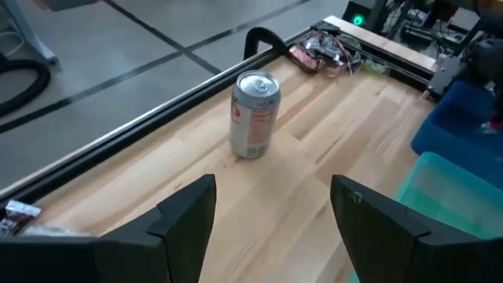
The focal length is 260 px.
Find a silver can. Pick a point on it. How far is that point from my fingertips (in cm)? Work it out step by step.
Where the fingertips would meet: at (276, 188), depth ≈ 11.0 cm
Silver can: at (255, 99), depth ≈ 31.3 cm
Forward = object depth - fingertip depth = 31.3 - 11.0 = 20.3 cm
Right of the fingertips ≈ -0.7 cm
Down from the fingertips ≈ -7.3 cm
Total distance = √(forward² + right² + down²) = √(20.3² + (-0.7)² + (-7.3)²) = 21.6 cm
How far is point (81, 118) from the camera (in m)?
1.569
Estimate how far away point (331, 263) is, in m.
0.311
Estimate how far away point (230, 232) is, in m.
0.324
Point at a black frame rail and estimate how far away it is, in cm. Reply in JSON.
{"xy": [39, 185], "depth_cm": 32.2}
